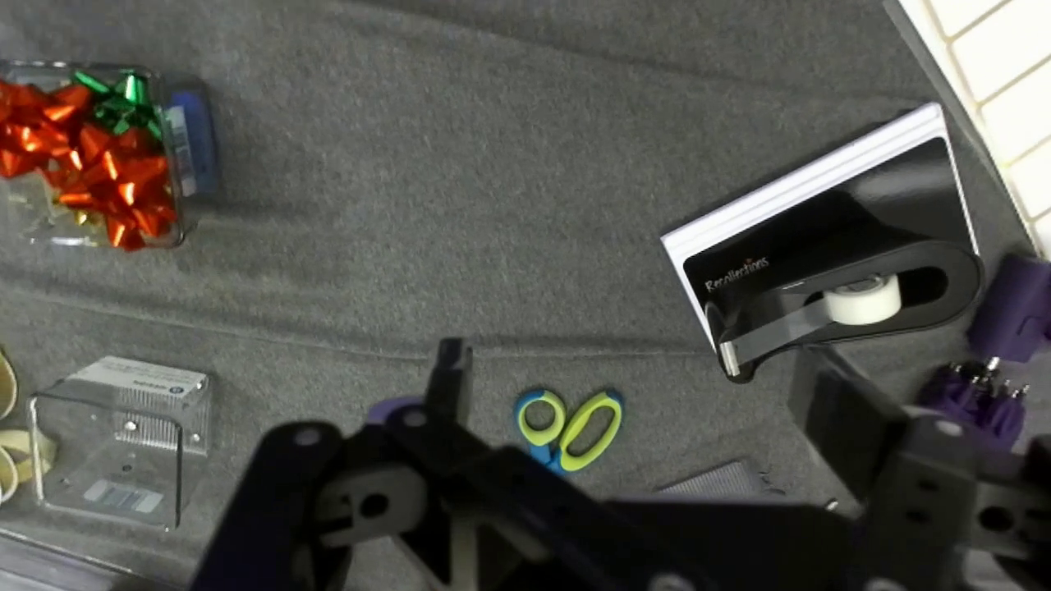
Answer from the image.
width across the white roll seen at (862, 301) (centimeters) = 3
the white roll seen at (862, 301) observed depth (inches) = 15
